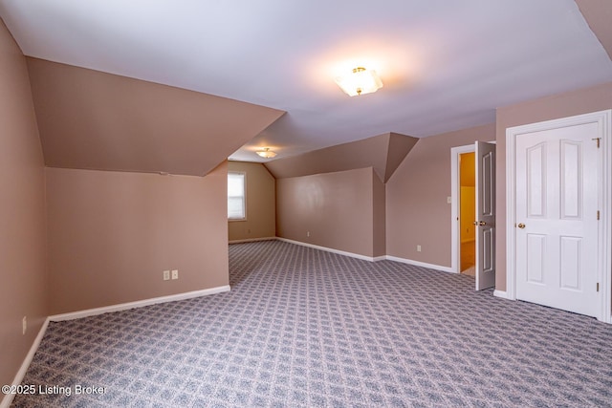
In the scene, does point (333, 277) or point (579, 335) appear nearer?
point (579, 335)

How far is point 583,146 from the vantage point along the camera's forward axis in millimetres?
3100

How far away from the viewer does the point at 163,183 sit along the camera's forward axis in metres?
3.74

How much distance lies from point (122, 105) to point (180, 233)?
1677 mm

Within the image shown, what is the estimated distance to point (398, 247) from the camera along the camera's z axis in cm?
602

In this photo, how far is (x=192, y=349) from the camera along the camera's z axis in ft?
8.18

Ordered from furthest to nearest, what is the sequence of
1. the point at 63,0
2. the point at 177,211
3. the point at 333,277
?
the point at 333,277
the point at 177,211
the point at 63,0

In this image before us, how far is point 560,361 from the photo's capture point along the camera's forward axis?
7.43 feet

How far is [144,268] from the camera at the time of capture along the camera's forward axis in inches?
143

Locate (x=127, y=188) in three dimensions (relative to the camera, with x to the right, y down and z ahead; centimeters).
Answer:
(-214, -18, 354)

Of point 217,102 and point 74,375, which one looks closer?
point 74,375

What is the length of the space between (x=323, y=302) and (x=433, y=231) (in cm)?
282

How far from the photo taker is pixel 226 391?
6.44 feet

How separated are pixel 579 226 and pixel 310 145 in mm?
4238

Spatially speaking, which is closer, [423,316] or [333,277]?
[423,316]

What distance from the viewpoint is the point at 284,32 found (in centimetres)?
197

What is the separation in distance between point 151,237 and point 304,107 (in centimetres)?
247

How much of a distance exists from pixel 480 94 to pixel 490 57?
0.91 m

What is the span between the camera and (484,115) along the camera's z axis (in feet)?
13.2

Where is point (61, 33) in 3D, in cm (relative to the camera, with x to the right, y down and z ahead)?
(-163, -114, 197)

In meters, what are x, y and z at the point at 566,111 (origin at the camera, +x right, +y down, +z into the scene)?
(2.80, -1.00, 3.18)

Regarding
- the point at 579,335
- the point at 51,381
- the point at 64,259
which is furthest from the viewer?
the point at 64,259

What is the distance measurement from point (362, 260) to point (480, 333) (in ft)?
11.2
